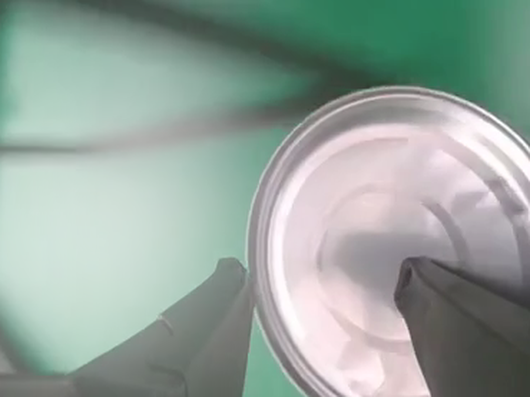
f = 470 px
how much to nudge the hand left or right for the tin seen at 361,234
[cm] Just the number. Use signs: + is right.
+0.7
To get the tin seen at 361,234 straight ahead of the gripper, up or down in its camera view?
up
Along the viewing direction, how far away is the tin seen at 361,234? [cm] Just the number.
10.7
